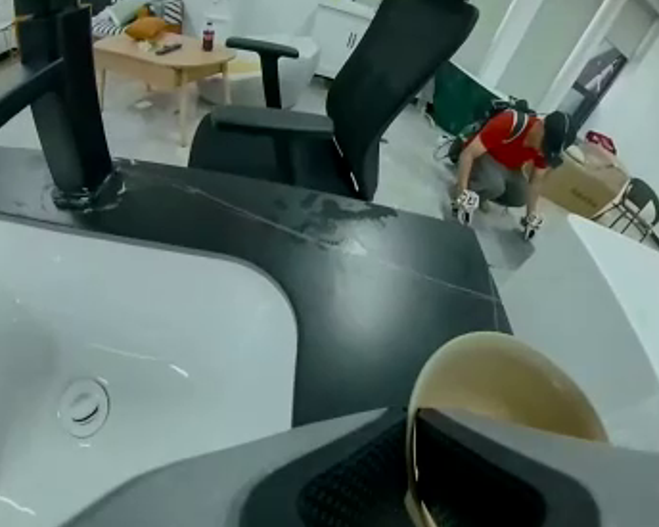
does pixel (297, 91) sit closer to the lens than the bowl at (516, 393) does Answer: no
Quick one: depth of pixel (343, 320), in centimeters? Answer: Roughly 21.1 centimeters.
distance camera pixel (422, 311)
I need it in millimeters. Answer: 226 millimeters or so.
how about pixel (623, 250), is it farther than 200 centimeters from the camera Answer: no
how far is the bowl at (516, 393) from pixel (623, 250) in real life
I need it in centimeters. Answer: roughly 132.2 centimeters
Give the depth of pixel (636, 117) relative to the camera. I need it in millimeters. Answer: About 2315 millimeters.
